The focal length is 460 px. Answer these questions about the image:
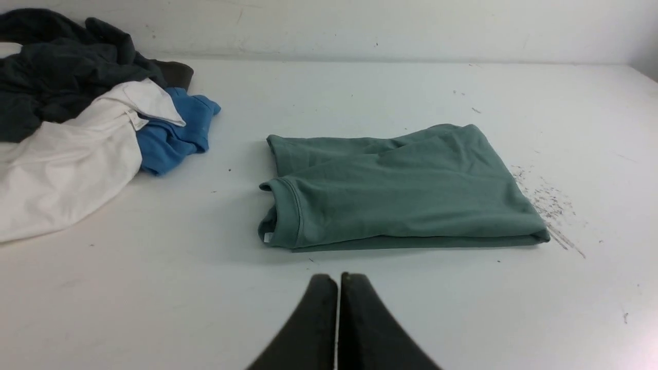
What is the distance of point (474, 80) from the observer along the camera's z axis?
36.05 inches

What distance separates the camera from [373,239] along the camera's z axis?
528 millimetres

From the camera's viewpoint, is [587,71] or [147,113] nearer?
[147,113]

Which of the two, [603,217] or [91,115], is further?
[603,217]

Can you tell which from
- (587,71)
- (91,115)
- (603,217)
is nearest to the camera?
(91,115)

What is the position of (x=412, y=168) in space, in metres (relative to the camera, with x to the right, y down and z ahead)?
(0.102, -0.028, 0.589)

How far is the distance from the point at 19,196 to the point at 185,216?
159 millimetres

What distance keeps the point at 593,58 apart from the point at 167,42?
0.91 metres

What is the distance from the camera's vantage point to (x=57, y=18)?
0.69m

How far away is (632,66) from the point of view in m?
1.10

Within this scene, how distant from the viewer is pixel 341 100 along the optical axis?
2.542ft

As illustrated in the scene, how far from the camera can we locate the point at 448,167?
0.60 metres

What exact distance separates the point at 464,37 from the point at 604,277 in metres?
0.56

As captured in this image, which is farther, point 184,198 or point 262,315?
point 184,198

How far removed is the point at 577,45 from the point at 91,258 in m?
1.03

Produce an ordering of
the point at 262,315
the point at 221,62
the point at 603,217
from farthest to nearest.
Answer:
1. the point at 221,62
2. the point at 603,217
3. the point at 262,315

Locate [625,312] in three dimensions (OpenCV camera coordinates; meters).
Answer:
(0.318, 0.132, 0.504)

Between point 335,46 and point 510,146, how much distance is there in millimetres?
368

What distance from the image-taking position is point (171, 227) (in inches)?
19.90

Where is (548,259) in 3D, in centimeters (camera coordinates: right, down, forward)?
(25.7, 8.1, 55.2)

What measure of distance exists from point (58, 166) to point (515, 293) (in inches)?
19.95

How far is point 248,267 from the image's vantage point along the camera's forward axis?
1.569 feet

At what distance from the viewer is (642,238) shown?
614 mm
